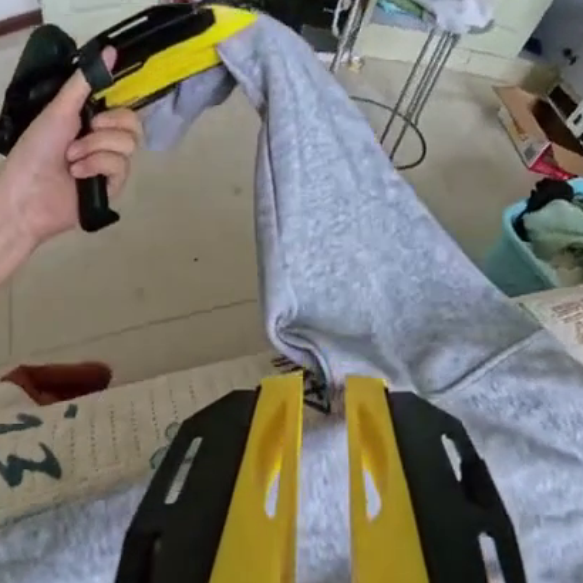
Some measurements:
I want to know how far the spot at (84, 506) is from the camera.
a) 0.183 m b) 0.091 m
a
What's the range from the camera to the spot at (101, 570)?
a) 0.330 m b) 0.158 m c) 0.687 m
b
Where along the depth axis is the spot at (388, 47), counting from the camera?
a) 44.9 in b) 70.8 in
b
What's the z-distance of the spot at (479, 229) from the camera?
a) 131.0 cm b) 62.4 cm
a
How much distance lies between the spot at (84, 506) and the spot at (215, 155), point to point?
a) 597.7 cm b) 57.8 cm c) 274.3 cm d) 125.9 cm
d
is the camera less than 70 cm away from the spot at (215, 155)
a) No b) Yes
a
